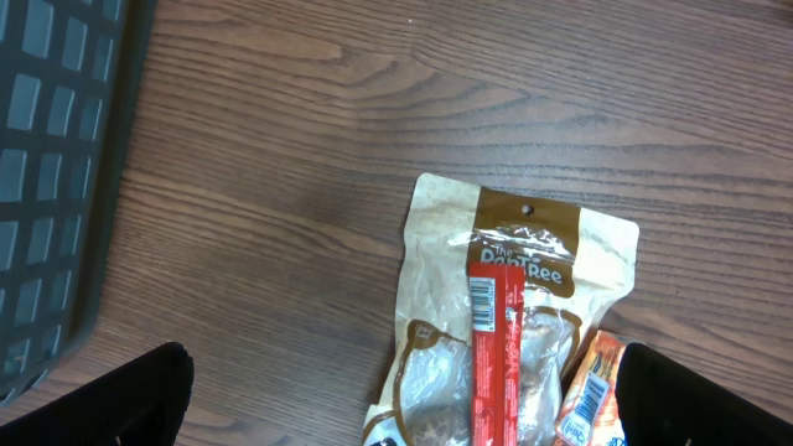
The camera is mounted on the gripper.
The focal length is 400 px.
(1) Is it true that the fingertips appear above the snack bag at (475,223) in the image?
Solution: no
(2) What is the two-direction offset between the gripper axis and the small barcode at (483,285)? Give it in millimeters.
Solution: 54 mm right; 71 mm down
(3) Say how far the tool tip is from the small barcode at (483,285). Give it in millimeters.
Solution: 163 mm
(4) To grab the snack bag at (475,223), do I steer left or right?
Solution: right
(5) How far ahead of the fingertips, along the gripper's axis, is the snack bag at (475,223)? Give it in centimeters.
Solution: 16.8 cm
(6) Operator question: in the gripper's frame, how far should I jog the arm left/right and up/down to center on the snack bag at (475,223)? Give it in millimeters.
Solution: 51 mm right; 44 mm down
